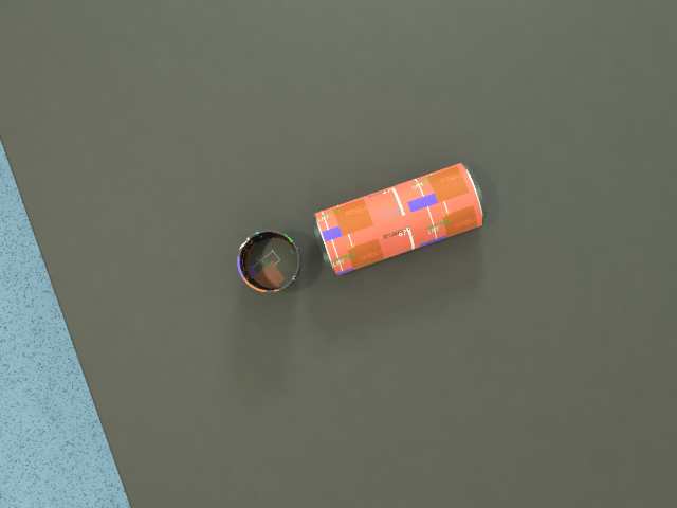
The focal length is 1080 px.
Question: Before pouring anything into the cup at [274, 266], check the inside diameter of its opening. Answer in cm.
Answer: Around 4.5cm

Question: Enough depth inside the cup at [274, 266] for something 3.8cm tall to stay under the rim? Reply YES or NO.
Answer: YES

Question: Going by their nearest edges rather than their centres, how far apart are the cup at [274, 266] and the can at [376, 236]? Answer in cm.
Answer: Around 1.7cm

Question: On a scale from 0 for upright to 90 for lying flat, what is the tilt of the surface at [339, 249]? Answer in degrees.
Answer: Around 72°

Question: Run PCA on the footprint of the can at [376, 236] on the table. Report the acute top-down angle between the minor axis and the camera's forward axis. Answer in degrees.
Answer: Around 19°

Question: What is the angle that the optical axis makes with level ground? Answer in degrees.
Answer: Around 88°

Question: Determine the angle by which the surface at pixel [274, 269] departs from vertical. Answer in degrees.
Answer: Around 90°

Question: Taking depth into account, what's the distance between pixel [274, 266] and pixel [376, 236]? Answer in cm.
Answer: Around 9.8cm

